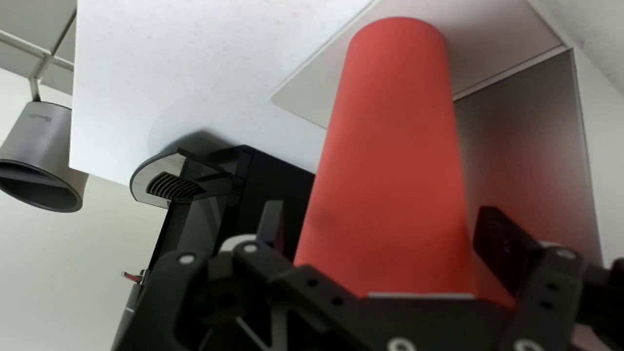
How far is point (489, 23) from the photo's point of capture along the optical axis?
0.647 ft

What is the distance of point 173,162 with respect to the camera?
43.7 centimetres

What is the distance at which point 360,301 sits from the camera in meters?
0.086

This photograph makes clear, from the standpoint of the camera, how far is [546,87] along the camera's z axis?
20.7cm

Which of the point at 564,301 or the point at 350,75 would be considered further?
the point at 350,75

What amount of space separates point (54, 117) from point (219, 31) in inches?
26.21

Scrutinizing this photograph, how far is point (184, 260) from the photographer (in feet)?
0.348

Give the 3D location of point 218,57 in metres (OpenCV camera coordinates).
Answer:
(-0.079, -0.100, 0.298)

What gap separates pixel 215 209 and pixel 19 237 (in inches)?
27.95

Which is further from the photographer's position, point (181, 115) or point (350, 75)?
point (181, 115)

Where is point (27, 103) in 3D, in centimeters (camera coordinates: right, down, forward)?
(-60.8, -15.8, 76.3)

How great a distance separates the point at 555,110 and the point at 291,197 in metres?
0.328

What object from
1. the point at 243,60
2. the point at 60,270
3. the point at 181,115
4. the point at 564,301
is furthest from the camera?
the point at 60,270

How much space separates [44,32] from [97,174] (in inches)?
11.98

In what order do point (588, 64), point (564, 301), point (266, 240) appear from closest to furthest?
point (564, 301)
point (266, 240)
point (588, 64)

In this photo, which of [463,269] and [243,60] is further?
[243,60]

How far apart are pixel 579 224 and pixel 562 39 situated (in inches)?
4.13

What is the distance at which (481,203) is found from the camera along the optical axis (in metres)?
0.215

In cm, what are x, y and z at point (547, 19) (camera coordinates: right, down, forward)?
(12.5, -8.4, 19.1)

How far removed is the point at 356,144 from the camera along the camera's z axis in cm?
16.7

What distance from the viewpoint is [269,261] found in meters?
0.109

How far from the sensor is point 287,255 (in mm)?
448

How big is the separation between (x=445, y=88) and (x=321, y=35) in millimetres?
108
